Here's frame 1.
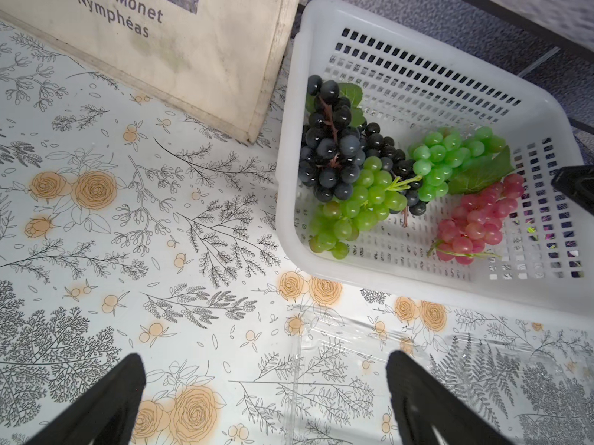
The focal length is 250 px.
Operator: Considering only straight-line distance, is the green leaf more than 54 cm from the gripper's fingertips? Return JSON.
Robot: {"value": false}
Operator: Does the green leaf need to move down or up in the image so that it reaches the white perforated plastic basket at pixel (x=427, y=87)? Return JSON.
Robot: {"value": "up"}
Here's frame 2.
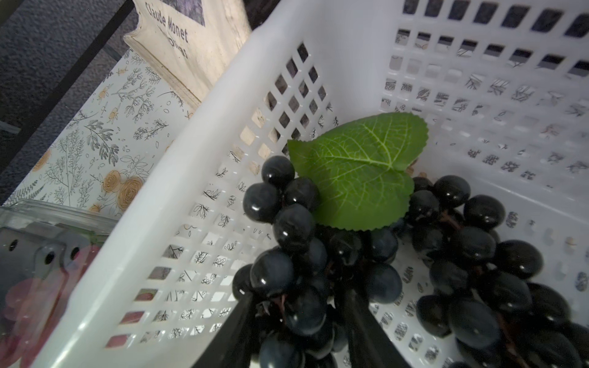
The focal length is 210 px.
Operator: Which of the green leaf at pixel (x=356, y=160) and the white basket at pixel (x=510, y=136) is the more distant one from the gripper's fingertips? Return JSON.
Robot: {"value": "white basket"}
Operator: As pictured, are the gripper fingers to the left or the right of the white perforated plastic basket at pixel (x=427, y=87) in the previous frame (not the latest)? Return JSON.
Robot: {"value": "left"}
